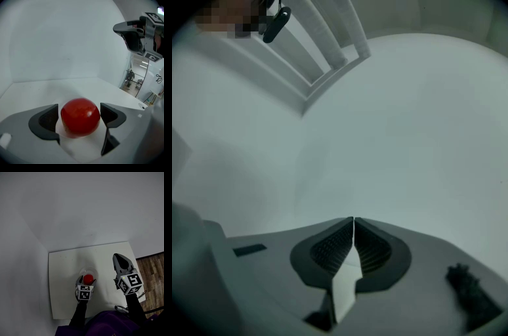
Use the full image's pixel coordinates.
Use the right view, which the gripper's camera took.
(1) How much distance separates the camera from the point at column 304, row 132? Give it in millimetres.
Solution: Around 602 millimetres
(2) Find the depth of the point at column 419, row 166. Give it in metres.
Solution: Around 0.267 metres
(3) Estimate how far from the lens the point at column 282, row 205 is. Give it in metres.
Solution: Around 0.502 metres
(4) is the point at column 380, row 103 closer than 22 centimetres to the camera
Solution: No
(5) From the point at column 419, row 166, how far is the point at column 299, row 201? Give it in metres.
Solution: Around 0.587 metres
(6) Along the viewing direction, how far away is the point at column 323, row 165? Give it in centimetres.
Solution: Around 47.4 centimetres
